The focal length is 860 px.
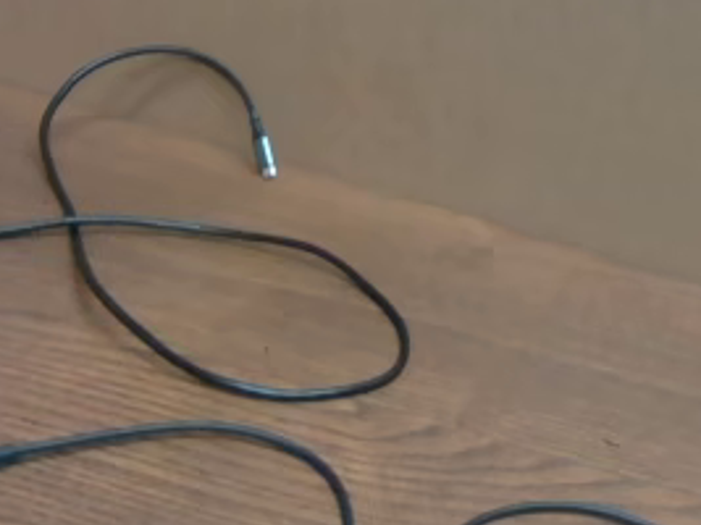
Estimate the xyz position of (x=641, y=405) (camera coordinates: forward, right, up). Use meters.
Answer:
(0.436, 0.156, -0.076)

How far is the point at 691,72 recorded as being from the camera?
544 millimetres

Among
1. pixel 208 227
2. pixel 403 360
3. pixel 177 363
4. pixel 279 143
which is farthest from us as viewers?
pixel 279 143

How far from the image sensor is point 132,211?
0.549 m

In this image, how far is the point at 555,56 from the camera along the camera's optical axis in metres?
0.569

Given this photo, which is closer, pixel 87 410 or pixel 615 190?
pixel 87 410

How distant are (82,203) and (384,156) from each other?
0.202 m

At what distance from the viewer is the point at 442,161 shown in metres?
0.621

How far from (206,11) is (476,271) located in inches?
10.34

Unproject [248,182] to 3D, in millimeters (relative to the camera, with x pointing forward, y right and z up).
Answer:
(615, -66, 53)

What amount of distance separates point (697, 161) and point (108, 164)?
391mm

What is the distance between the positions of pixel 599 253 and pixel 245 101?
0.276 m

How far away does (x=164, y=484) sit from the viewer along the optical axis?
34.6 cm

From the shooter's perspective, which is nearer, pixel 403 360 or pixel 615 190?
pixel 403 360

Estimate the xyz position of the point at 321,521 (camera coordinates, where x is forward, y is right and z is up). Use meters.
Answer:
(0.337, -0.011, -0.101)

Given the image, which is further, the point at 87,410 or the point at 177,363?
the point at 177,363

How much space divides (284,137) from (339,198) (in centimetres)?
7.1

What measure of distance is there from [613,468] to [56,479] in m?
0.236

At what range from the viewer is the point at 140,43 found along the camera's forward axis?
0.658 meters

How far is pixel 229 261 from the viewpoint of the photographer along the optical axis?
1.684ft

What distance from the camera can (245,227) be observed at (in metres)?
0.554

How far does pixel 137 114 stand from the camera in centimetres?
68.0

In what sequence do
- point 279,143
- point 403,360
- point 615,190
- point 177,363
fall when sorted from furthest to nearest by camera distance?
point 279,143
point 615,190
point 403,360
point 177,363
